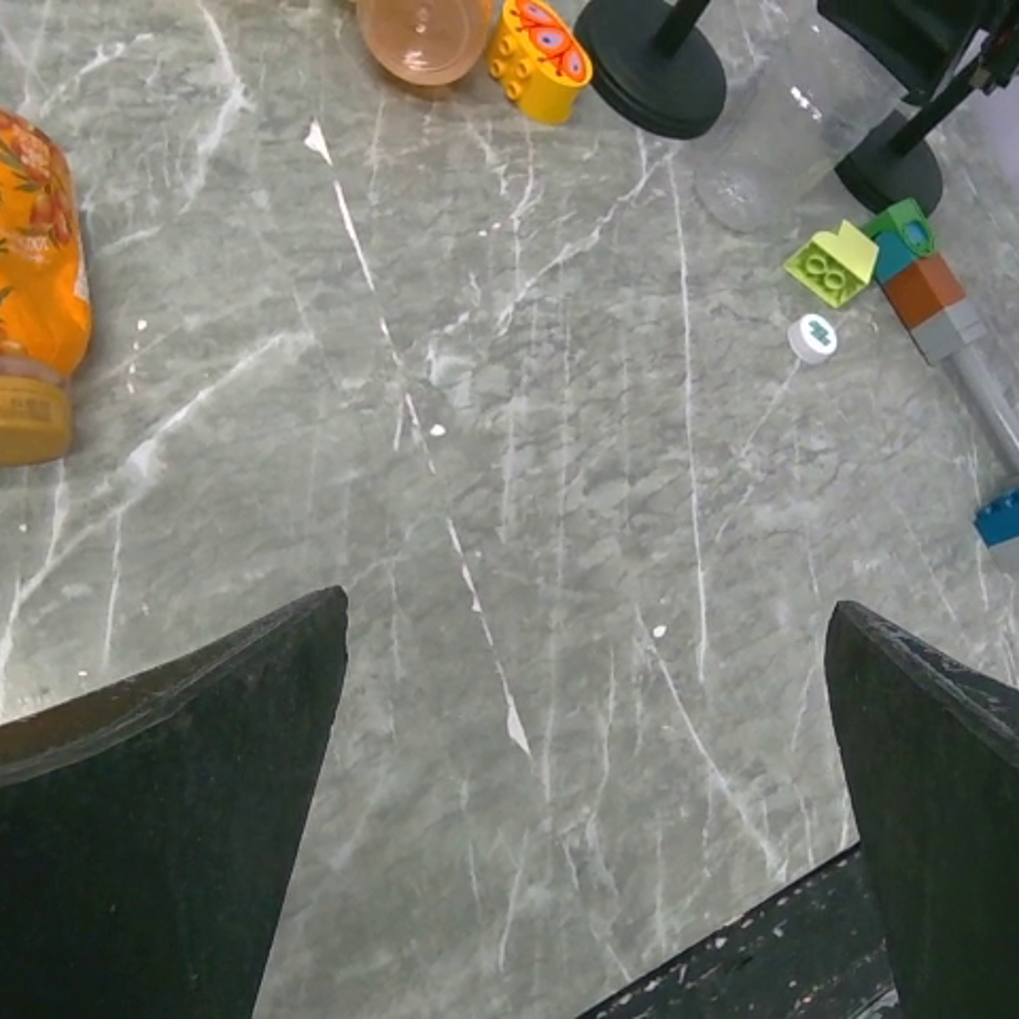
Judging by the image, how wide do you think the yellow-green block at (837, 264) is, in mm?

48 millimetres.

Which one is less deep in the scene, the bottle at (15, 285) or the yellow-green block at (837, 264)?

The bottle.

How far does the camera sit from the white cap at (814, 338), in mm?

517 millimetres.

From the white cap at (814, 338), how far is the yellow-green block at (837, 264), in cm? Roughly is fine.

6 centimetres.

